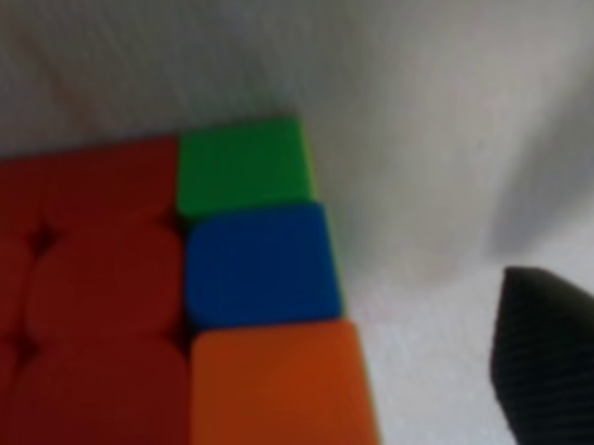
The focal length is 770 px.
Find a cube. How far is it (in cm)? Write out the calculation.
Pixel: (259, 265)
Edge pixels: (185, 276), (332, 259)
Size in pixels = √((332 − 185)² + (276 − 259)²) = 148 px
Physical size ≈ 1.8 cm
Distance from the camera = focal length × physical size ÷ size in pixels = 770 × 1.8 ÷ 148 = 9.4 cm
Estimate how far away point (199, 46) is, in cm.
10.8
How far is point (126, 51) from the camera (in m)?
0.11
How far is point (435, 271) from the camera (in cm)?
13.8
